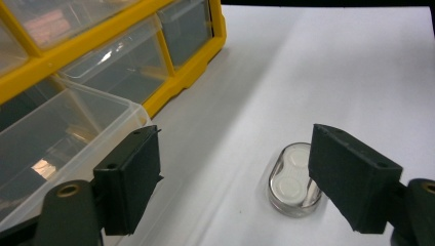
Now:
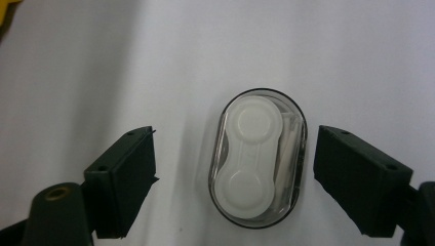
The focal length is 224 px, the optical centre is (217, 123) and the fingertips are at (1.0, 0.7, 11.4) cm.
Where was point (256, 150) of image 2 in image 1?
[299, 171]
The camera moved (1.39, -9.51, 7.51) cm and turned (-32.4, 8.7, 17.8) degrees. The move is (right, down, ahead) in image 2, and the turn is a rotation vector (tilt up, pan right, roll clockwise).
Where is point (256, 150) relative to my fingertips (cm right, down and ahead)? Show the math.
Match in image 1: (299, 171)
Lens distortion: small
Corrected for the turn = (299, 171) rotated by (32.4, -8.7, -17.8) degrees = (257, 19)
Disparity in y = 19 - 150 = -131 px
Pixels from centre = 19 - 123 = -104 px
Depth = (focal length * move down - pixels from centre * move ahead) / disparity = (224 * (-9.51) - (-104) * 7.51) / (-131) = (-2130.24 - (-781.04)) / (-131) = -1349.2 / (-131) = 10.3 cm
Right of the camera = (x - centre x) * depth / focal length = (256 - 217) * 10.3 / 224 = 1.8 cm
Down from the camera = (y - centre y) * depth / focal length = (150 - 123) * 10.3 / 224 = 1.2 cm
From the fingertips = (right, down, depth) - fingertips = (1.8, 1.2, 10.3) - (1.0, 0.7, 11.4) = (0.8, 0.5, -1.1) cm
Is that point where the fingertips would close? yes
